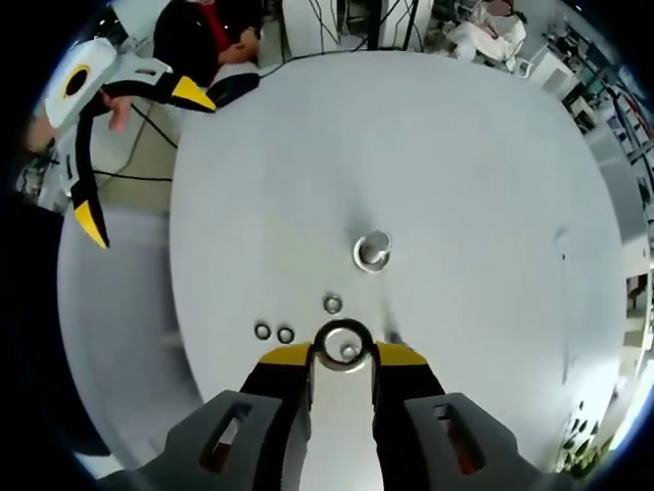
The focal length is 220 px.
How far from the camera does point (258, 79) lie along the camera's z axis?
266 millimetres

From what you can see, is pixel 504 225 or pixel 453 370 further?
pixel 504 225

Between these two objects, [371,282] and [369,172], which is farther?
[369,172]

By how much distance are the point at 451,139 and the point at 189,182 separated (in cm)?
37.4

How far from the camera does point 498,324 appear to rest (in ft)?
0.65

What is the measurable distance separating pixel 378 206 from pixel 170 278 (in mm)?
289

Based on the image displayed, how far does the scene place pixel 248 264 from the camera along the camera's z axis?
0.22 metres

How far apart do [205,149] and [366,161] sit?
23.2 centimetres

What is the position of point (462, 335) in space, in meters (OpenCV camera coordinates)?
(0.143, 0.094, 0.199)

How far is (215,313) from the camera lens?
0.702 feet

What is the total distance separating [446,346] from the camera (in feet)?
0.65

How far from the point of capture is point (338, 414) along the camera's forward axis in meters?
0.19

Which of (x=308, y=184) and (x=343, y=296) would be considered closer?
(x=343, y=296)

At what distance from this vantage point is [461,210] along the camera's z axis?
0.23 m

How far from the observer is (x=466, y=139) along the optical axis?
245mm

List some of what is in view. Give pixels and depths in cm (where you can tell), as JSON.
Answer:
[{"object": "large bolt", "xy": [373, 249], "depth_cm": 15.6}, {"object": "metal ring washer", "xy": [343, 343]}]

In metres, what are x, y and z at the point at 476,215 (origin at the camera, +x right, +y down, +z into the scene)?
(0.175, -0.043, 0.224)

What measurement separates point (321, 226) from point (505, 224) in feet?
0.79
